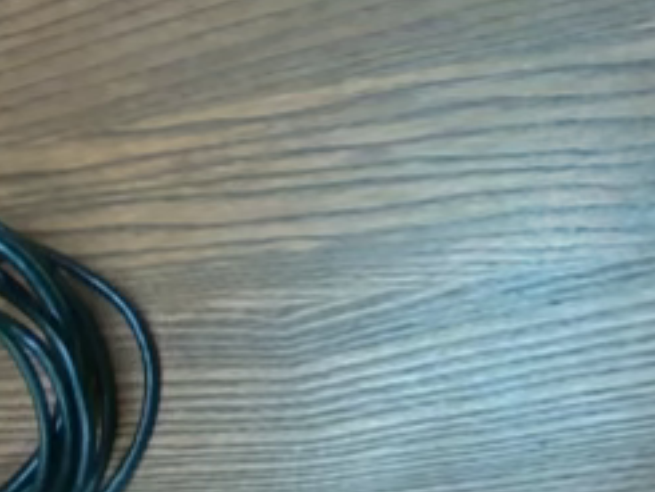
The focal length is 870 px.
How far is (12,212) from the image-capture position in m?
0.316

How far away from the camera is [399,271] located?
27.2 centimetres

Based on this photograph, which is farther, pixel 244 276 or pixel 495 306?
pixel 244 276

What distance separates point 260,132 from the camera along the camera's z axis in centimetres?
29.5

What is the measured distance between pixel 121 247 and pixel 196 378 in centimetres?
5.4

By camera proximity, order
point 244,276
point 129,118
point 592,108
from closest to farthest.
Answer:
point 592,108 < point 244,276 < point 129,118

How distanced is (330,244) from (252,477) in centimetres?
7.7

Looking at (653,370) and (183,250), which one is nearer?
(653,370)

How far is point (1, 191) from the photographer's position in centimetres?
31.9

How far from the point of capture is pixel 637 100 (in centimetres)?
26.2

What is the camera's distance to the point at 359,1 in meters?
0.295

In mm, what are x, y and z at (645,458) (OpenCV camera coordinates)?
(89, 59, 241)

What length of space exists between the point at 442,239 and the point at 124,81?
0.131 metres

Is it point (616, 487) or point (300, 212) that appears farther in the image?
point (300, 212)

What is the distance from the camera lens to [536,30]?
0.275 meters

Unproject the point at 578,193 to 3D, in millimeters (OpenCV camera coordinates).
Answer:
(76, -16, 261)

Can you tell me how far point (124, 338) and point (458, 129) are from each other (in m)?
0.131

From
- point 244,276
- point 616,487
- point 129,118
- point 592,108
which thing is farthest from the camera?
point 129,118

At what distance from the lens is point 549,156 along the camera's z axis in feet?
0.873

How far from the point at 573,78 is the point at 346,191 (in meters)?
0.080

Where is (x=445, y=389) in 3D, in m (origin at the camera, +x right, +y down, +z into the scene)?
(0.035, 0.043, 0.261)

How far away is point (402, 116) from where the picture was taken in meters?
0.282

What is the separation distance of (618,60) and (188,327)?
16.2 centimetres
